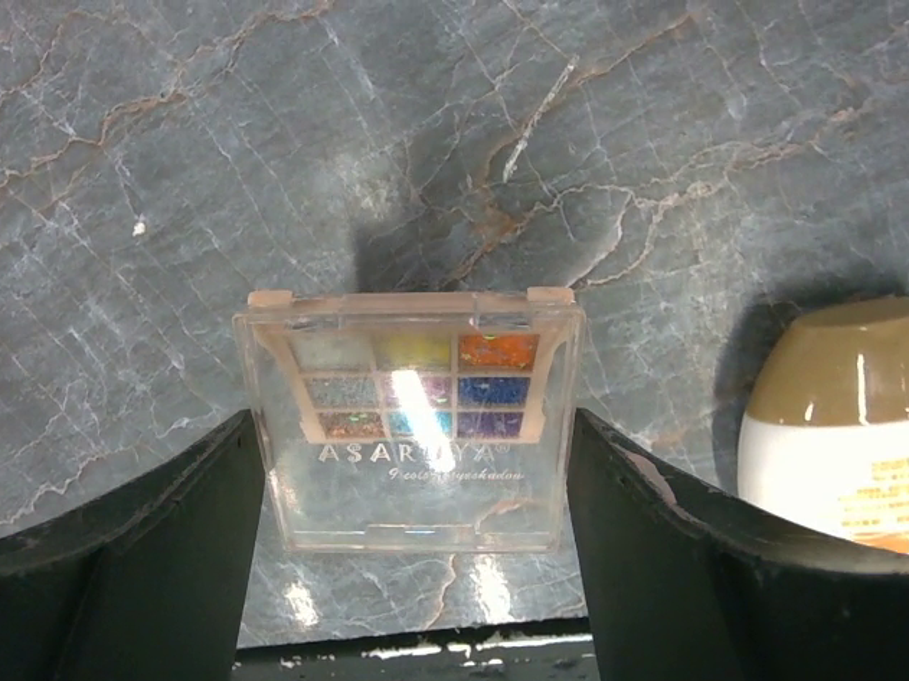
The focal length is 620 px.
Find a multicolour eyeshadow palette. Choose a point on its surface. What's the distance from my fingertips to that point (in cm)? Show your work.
Where the fingertips would meet: at (414, 425), depth ≈ 14.9 cm
Multicolour eyeshadow palette: at (411, 385), depth ≈ 13.5 cm
Forward = object depth - fingertip depth = 13.5 - 14.9 = -1.4 cm
Right of the fingertips ≈ -0.1 cm
Down from the fingertips ≈ -1.0 cm
Straight-line distance = √(forward² + right² + down²) = √((-1.4)² + (-0.1)² + (-1.0)²) = 1.7 cm
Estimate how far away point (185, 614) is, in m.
0.09
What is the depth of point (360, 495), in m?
0.15
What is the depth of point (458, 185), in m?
0.17
